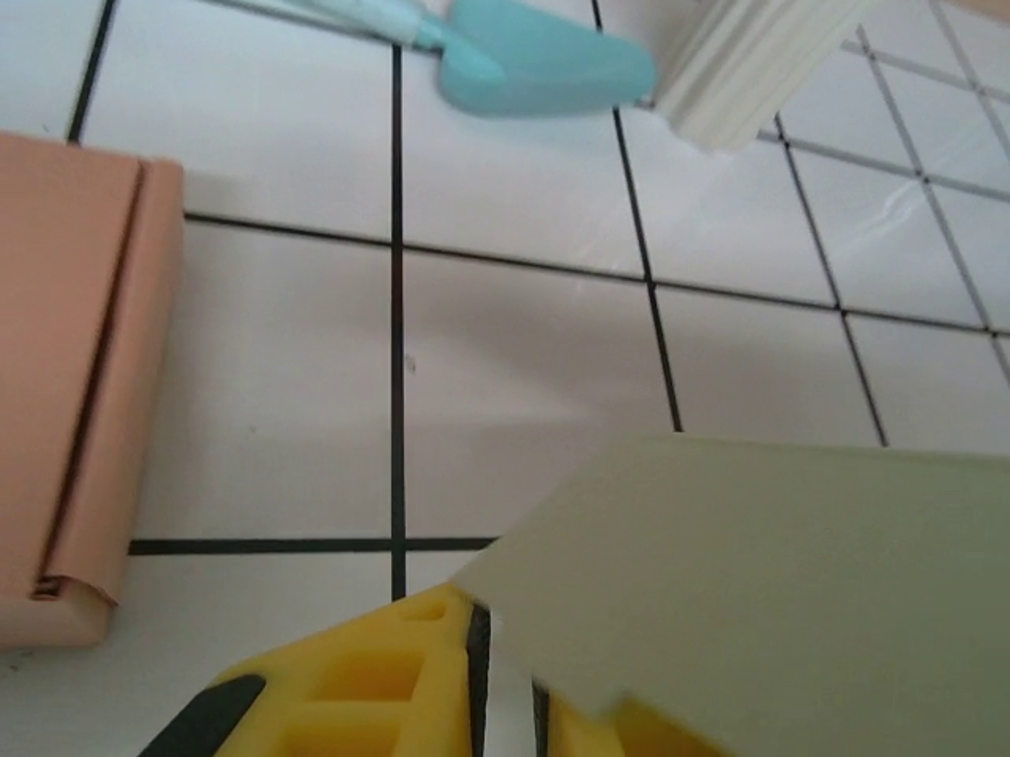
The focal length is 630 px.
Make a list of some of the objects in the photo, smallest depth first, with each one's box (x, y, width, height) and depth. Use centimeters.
1. pink box: [0, 134, 183, 513], 13.6 cm
2. white ridged plastic object: [656, 0, 223, 150], 25.4 cm
3. light blue spatula: [290, 0, 366, 115], 26.0 cm

